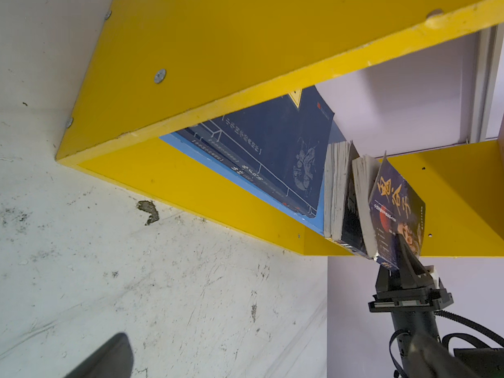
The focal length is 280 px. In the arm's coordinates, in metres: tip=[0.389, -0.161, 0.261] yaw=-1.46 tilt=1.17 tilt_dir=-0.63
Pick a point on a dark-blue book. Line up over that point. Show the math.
Dark-blue book: at (396, 209)
Going straight down, the gripper lands at: (6, 311)
Error right in the image ≈ 0.367 m
Error up in the image ≈ 0.116 m
Image right, in the arm's axes = (cos(yaw), sin(yaw)) = (cos(-1.46), sin(-1.46)) = (0.111, -0.994)
Image up, in the arm's axes = (-sin(yaw), cos(yaw)) = (0.994, 0.111)
Move = error right × image right + error up × image up = 0.367 × (0.111, -0.994) + 0.116 × (0.994, 0.111) = (0.156, -0.352) m
Target = tip + move = (0.389, -0.161) + (0.156, -0.352) = (0.545, -0.513) m
Distance to move = √(0.156² + (-0.352)²) = 0.385 m
Lined up before moving (within 0.02 m)? 0.385 ≥ 0.02, so no
